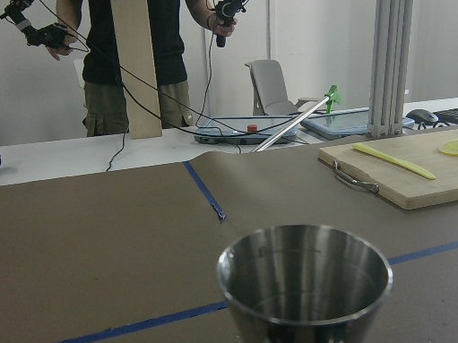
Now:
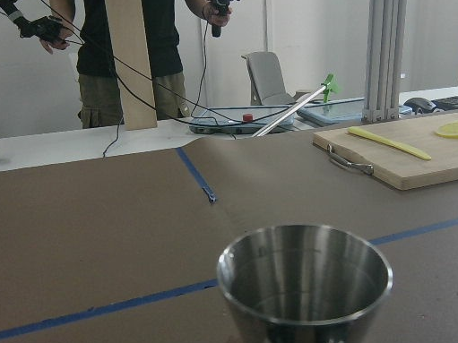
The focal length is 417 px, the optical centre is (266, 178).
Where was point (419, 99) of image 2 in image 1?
[421, 111]
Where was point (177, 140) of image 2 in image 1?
[183, 151]
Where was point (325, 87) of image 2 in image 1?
[329, 98]
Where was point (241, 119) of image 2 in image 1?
[246, 130]
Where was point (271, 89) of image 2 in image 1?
[273, 96]
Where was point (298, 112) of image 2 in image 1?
[301, 123]
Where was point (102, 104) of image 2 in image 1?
[107, 112]
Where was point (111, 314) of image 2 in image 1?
[128, 335]
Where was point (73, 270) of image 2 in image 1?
[89, 288]
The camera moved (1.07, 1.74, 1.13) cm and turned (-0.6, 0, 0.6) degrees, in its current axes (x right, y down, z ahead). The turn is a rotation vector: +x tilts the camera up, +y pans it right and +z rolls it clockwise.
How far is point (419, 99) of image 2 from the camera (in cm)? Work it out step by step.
Match in image 1: (421, 111)
Lens distortion: small
With the camera's turn undone = (421, 111) rotated by (0.6, 0, -0.6) degrees = (421, 105)
Parallax in y = 105 - 99 = 6 px, too small to triangulate
Depth by eye ~ 136.5 cm
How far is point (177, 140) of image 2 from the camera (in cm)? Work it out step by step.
Match in image 1: (183, 151)
Lens distortion: small
With the camera's turn undone = (183, 151) rotated by (0.6, 0, -0.6) degrees = (183, 147)
Parallax in y = 147 - 140 = 7 px, too small to triangulate
Depth by eye ~ 112.9 cm
